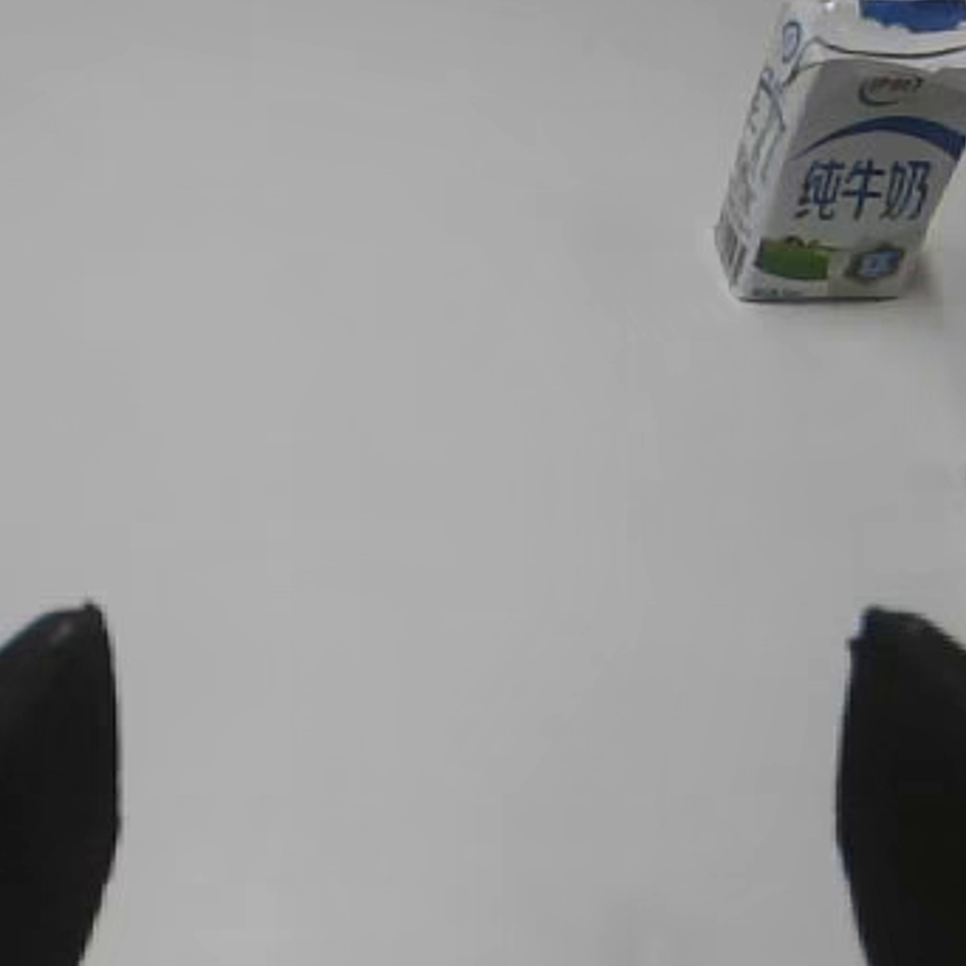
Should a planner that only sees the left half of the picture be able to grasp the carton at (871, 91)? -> no
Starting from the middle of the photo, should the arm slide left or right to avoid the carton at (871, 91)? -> left
